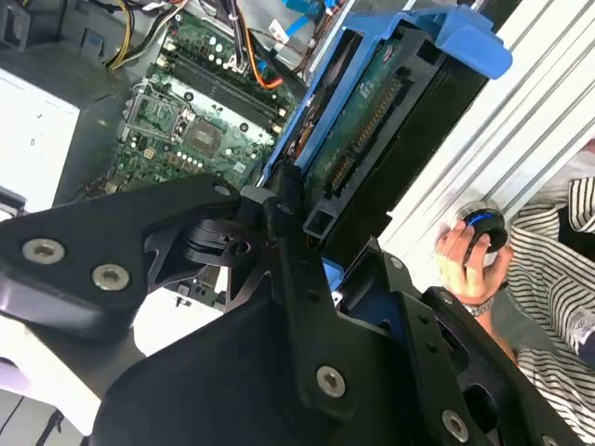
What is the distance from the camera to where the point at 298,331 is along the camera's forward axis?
0.229 feet

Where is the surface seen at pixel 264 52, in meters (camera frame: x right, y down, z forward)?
(-0.032, -0.171, 0.372)

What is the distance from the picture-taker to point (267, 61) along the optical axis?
378 mm

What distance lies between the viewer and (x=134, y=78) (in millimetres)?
433

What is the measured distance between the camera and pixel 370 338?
8.6cm

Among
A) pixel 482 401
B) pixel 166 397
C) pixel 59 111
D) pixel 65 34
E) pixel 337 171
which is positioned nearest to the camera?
pixel 166 397

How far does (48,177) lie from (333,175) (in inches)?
13.20

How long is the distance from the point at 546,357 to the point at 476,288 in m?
0.348

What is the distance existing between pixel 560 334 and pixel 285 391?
2.992 ft

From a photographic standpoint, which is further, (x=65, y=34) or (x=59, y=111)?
(x=65, y=34)

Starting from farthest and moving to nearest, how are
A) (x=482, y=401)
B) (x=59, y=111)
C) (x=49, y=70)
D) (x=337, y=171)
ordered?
(x=49, y=70) > (x=59, y=111) > (x=337, y=171) > (x=482, y=401)

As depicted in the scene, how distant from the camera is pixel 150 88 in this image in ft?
1.411

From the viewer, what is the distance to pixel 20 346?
63 millimetres

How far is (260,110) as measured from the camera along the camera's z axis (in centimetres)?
44.3

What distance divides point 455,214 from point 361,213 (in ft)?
1.574

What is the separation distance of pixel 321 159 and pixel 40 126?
303 mm

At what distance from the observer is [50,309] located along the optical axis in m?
0.060

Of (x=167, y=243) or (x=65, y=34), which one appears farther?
(x=65, y=34)

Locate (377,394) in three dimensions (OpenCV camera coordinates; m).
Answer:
(0.016, 0.034, 0.072)

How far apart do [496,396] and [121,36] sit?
0.487 meters

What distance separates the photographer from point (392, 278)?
0.382 feet

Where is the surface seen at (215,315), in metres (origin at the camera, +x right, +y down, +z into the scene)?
(-0.090, 0.106, 0.414)

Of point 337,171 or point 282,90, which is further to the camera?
point 282,90
